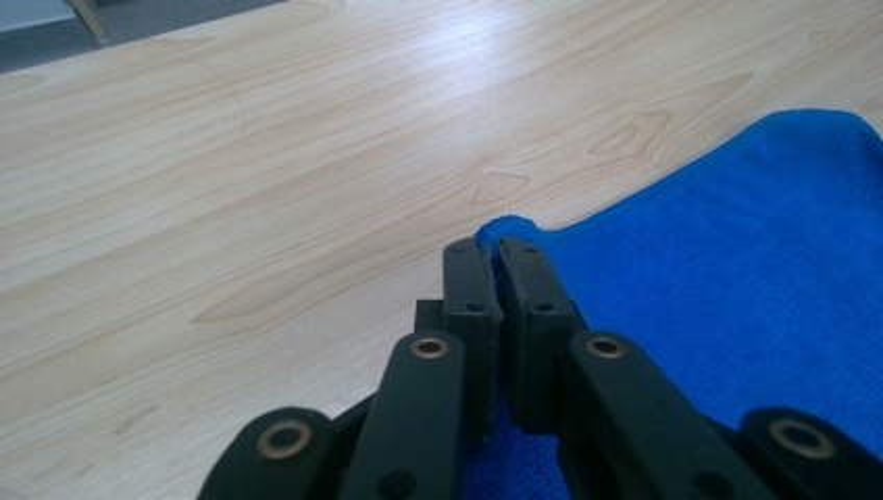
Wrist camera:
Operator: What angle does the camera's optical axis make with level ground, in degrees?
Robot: 59
